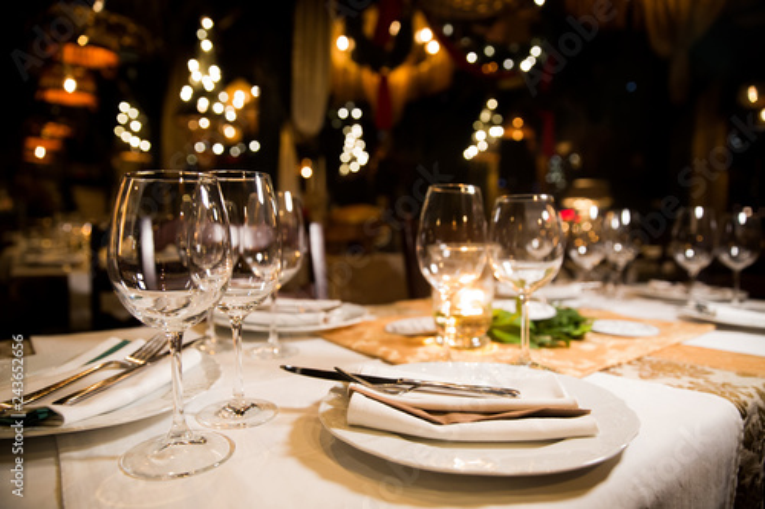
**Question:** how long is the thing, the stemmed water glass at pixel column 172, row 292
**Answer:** 23.8 centimeters

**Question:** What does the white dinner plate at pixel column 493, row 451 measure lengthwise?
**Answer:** 22.6 centimeters

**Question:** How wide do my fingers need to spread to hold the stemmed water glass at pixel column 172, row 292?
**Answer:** 8.4 centimeters

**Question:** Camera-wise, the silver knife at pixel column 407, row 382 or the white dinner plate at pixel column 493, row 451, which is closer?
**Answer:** The white dinner plate

